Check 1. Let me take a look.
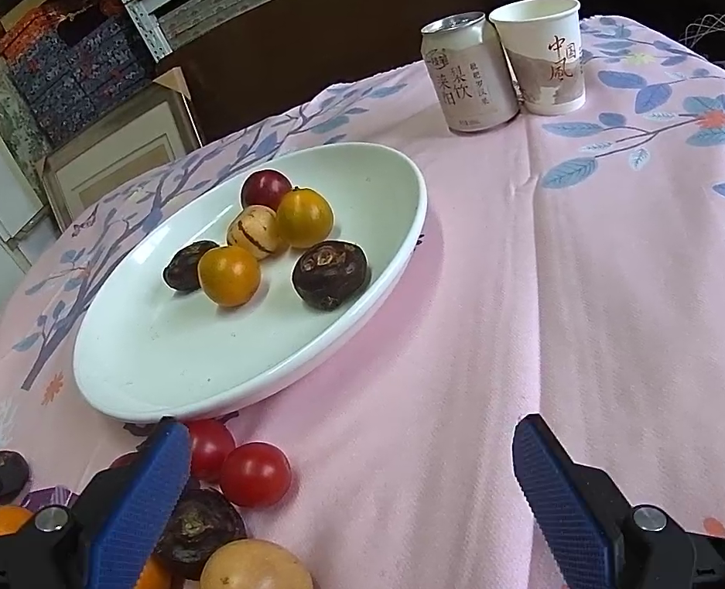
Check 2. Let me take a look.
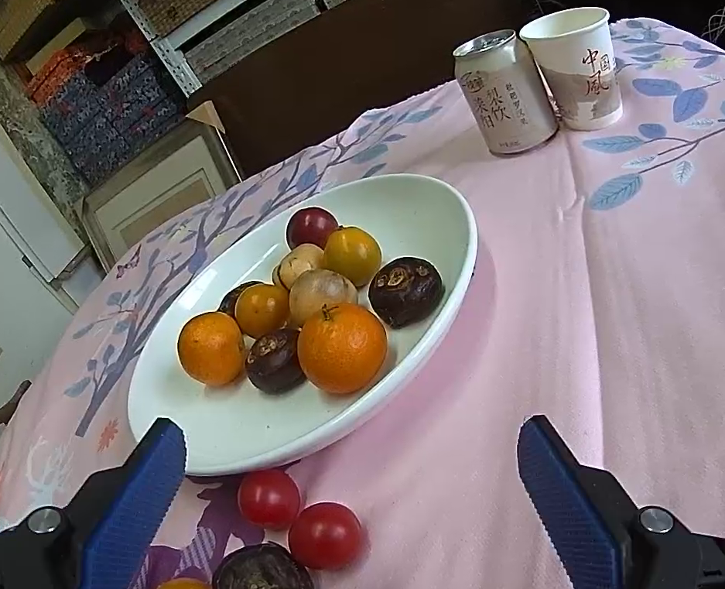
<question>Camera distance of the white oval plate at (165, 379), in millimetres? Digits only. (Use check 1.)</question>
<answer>265</answer>
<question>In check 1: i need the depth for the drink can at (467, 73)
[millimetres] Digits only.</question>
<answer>328</answer>
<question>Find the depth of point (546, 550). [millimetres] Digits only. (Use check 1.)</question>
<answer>130</answer>
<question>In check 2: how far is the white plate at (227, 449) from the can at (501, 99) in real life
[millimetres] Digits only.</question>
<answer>304</answer>
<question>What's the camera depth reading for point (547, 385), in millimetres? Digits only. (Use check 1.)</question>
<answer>177</answer>
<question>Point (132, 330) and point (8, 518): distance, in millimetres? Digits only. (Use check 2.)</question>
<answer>244</answer>
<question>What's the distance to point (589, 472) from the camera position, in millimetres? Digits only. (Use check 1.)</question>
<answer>83</answer>
